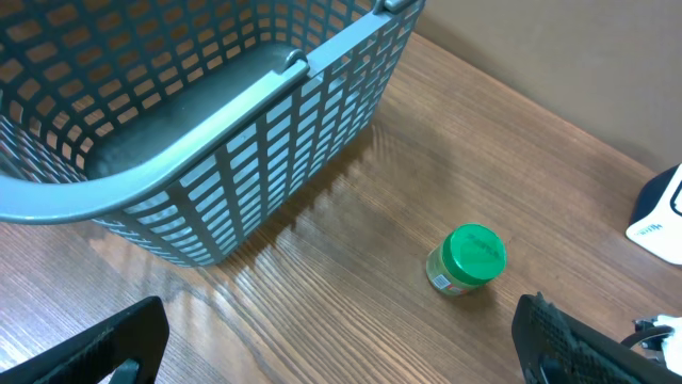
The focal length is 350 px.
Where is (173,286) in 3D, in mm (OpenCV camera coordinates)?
(-198, 110, 404)

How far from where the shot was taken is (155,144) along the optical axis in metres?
0.47

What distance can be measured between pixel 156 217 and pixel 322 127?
179 mm

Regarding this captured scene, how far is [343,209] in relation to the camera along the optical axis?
0.48 metres

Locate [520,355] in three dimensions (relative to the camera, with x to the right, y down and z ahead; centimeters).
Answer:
(4.8, 4.4, 9.2)

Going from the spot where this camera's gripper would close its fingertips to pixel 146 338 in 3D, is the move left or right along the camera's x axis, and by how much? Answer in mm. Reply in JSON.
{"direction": "left", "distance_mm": 48}

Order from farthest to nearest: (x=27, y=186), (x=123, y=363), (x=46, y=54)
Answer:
(x=46, y=54)
(x=27, y=186)
(x=123, y=363)

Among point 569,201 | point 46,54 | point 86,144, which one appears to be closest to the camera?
point 46,54

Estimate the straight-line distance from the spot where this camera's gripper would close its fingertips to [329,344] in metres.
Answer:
0.33

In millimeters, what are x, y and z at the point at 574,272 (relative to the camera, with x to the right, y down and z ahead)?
(324, 111, 477)

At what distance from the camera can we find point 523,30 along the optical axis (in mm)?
578

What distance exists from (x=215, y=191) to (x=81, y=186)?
0.10 meters

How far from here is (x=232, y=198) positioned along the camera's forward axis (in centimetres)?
28.9

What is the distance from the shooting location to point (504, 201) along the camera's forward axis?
0.52m

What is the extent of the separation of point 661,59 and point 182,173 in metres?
0.65

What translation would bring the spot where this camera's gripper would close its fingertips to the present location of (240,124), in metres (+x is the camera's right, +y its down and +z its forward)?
(-0.056, -0.072, 0.098)

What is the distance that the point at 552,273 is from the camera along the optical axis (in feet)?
1.55

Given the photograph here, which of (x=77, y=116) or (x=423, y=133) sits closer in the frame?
(x=77, y=116)

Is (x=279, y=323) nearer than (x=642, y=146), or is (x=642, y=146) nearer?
(x=279, y=323)

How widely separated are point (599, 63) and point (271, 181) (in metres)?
0.55

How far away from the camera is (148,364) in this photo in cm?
8.7

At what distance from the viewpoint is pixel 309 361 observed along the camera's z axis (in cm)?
38.4

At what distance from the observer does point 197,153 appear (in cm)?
17.9

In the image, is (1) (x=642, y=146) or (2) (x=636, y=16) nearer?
(2) (x=636, y=16)

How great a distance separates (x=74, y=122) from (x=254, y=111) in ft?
1.15

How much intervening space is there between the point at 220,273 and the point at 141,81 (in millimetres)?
275

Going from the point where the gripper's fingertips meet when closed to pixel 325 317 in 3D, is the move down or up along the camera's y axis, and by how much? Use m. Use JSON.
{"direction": "down", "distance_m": 0.113}
